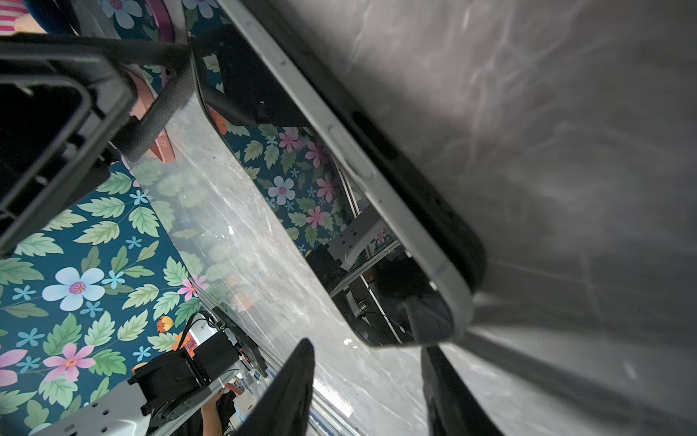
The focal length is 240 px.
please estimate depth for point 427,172 7.2 cm
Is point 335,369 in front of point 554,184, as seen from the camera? no
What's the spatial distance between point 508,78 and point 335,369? 21.7 cm
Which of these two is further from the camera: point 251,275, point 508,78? point 251,275
